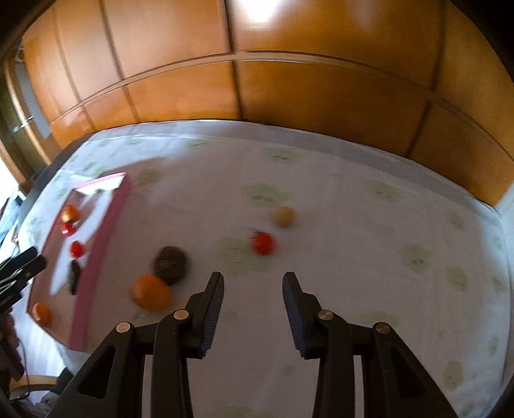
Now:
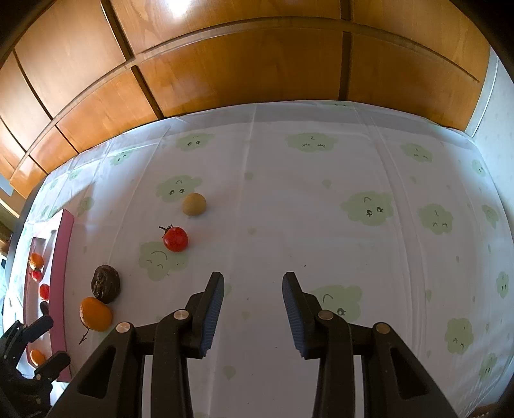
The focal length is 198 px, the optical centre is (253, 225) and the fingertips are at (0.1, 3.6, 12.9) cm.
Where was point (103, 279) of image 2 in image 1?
[175, 261]
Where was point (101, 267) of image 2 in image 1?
[171, 247]
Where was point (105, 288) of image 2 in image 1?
[174, 270]
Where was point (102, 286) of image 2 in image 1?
[171, 267]
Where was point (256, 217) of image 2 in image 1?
[336, 244]
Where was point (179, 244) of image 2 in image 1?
[267, 249]
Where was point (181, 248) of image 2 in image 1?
[267, 253]
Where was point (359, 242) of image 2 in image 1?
[404, 283]
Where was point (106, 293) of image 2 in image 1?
[174, 275]
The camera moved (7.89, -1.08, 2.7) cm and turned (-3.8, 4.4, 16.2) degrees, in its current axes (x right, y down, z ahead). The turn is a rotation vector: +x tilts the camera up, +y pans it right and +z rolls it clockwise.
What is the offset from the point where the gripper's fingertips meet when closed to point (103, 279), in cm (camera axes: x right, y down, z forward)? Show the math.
Match in image 1: (175, 261)
Lens distortion: too large to triangulate
Depth by eye ≈ 16.8 cm
Right of the camera ≈ -16.7 cm
Down from the camera ≈ 6.1 cm
From the fingertips = (right, down, depth) − fingertips = (-16.7, 6.1, 16.8) − (0.1, 3.6, 12.9) = (-16.8, 2.5, 3.9) cm
Between the fingers? no
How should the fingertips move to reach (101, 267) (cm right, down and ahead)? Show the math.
Match in image 1: (171, 247)
Lens distortion: too large to triangulate
Depth by eye ≈ 17.7 cm
Right of the camera ≈ -17.8 cm
Down from the camera ≈ 4.9 cm
From the fingertips = (right, down, depth) − fingertips = (-17.8, 4.9, 17.7) − (0.1, 3.6, 12.9) = (-17.9, 1.3, 4.8) cm
Between the fingers? no
